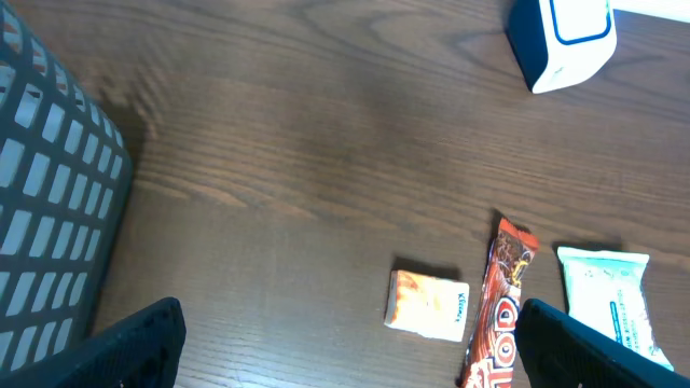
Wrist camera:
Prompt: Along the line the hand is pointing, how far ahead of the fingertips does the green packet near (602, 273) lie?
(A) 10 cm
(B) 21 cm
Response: (B) 21 cm

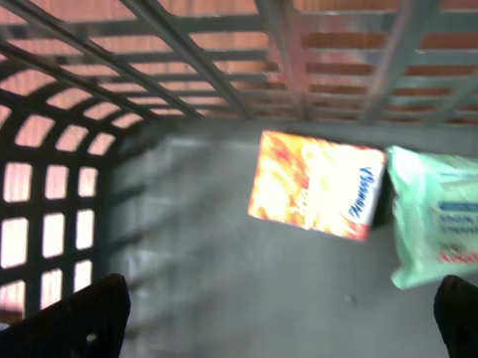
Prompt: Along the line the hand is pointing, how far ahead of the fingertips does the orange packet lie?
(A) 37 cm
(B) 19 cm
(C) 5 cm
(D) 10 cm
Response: (D) 10 cm

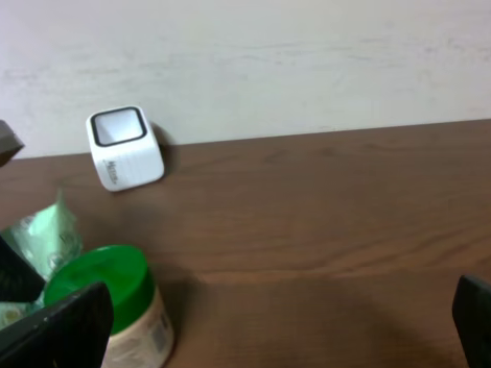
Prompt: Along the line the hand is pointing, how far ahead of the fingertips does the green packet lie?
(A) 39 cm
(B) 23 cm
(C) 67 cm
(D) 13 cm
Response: (D) 13 cm

